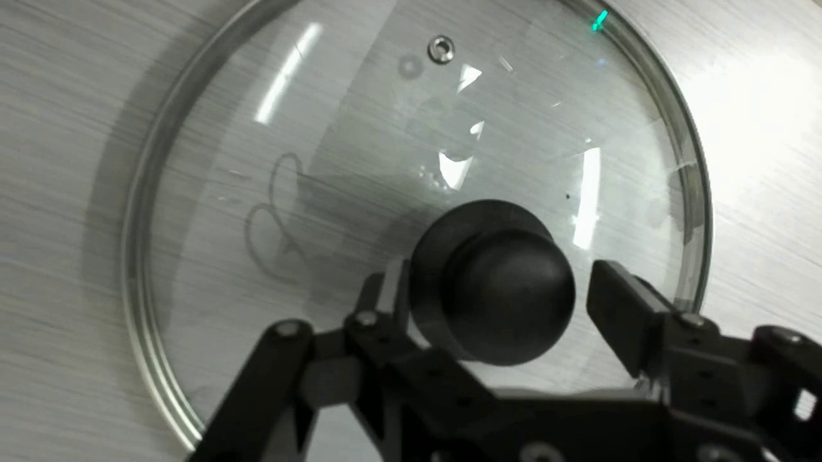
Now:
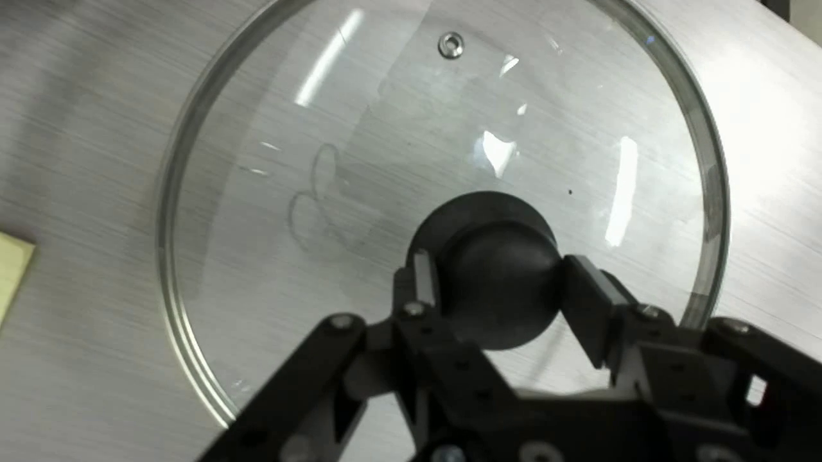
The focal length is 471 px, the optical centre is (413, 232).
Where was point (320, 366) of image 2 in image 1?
on the gripper
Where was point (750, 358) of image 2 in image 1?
on the gripper
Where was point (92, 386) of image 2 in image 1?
out of view
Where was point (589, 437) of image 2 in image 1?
on the gripper
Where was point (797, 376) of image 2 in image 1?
on the gripper
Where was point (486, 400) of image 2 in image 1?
on the gripper
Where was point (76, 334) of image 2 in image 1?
out of view
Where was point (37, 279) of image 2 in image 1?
out of view
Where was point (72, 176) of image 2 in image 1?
out of view
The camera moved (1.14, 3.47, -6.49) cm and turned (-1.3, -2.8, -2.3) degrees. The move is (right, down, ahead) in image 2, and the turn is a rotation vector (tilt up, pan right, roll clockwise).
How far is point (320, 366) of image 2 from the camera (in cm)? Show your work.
Same point in image 1: it moves with the camera, so can't triangulate
Depth ≈ 10.2 cm
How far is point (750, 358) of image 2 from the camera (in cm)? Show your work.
Same point in image 1: it moves with the camera, so can't triangulate
Depth ≈ 10.8 cm
